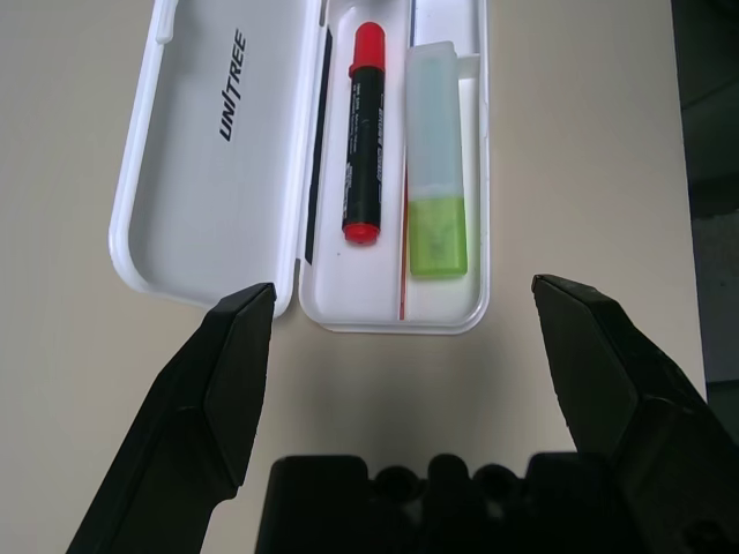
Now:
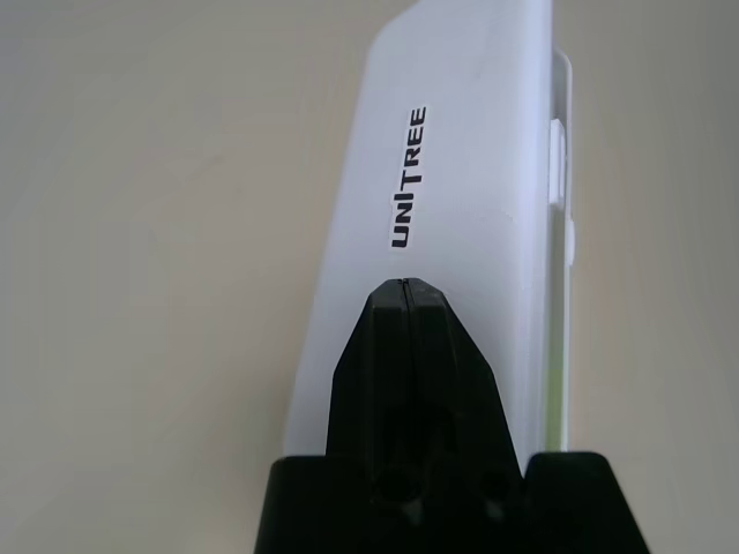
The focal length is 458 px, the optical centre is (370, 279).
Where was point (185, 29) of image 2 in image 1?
out of view
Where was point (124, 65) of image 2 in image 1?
[112, 26]
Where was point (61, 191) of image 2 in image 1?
[82, 140]
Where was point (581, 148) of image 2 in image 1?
[498, 49]
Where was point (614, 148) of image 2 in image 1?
[525, 46]
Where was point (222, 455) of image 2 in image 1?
hidden
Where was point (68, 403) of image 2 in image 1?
[121, 298]
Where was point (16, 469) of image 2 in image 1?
[93, 347]
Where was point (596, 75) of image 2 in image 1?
out of view
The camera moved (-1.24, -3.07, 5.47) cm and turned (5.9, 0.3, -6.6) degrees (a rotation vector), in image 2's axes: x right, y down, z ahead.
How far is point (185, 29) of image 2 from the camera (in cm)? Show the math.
Match in image 1: out of view, so can't triangulate
Estimated depth ≈ 26.5 cm
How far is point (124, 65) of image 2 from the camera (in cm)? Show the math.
Match in image 1: (112, 26)
Lens distortion: small
Corrected for the turn = (112, 26) rotated by (-5.9, -0.3, 6.6) degrees = (149, 58)
Shift in x = 149 - 124 = 25 px
Pixels from centre = 149 - 370 = -221 px
Depth = (focal length · move right - pixels from centre · move ahead) / shift = (458 · (-1.24) - (-221) · 5.47) / 25 = (-567.92 - (-1208.87)) / 25 = 640.95 / 25 = 25.6 cm
